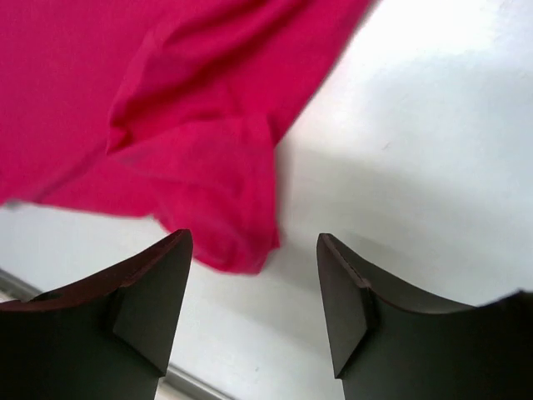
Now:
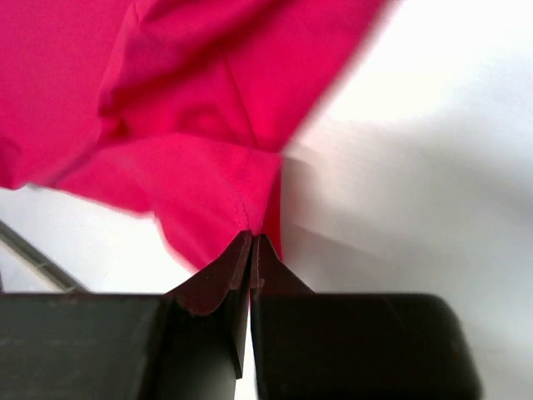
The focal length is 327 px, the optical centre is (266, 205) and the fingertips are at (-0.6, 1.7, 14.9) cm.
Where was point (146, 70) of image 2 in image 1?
[160, 82]
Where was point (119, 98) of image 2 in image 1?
[131, 109]
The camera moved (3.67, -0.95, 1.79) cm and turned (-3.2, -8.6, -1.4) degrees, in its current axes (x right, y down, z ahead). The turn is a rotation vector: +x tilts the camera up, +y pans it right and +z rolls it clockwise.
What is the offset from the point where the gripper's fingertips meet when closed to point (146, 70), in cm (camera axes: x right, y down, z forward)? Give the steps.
Same point in image 1: (160, 82)
Lens distortion: small
With the camera's turn undone = (160, 82) rotated by (3.2, 8.6, 1.4) degrees = (214, 64)
Shift in x = 214 - 146 = 68 px
Pixels from centre = 214 - 266 = -52 px
Depth = (focal length * move right - pixels from centre * move ahead) / shift = (327 * 3.67 - (-52) * 1.79) / 68 = (1200.09 - (-93.08)) / 68 = 1293.17 / 68 = 19.0 cm
Right of the camera = (x - centre x) * depth / focal length = (146 - 266) * 19.0 / 327 = -7.0 cm
Down from the camera = (y - centre y) * depth / focal length = (70 - 205) * 19.0 / 327 = -7.8 cm
From the fingertips = (right, down, depth) - fingertips = (-7.0, -7.8, 19.0) - (-0.6, 1.7, 14.9) = (-6.4, -9.5, 4.1) cm
Would the fingertips close on that exact spot? no
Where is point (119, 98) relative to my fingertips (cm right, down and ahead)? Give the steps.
Same point in image 1: (131, 109)
Lens distortion: small
With the camera's turn undone = (131, 109) rotated by (3.2, 8.6, 1.4) degrees = (186, 91)
Shift in x = 186 - 119 = 67 px
Pixels from centre = 186 - 266 = -80 px
Depth = (focal length * move right - pixels from centre * move ahead) / shift = (327 * 3.67 - (-80) * 1.79) / 67 = (1200.09 - (-143.2)) / 67 = 1343.29 / 67 = 20.0 cm
Right of the camera = (x - centre x) * depth / focal length = (119 - 266) * 20.0 / 327 = -9.0 cm
Down from the camera = (y - centre y) * depth / focal length = (98 - 205) * 20.0 / 327 = -6.5 cm
From the fingertips = (right, down, depth) - fingertips = (-9.0, -6.5, 20.0) - (-0.6, 1.7, 14.9) = (-8.4, -8.2, 5.1) cm
Would the fingertips close on that exact spot? no
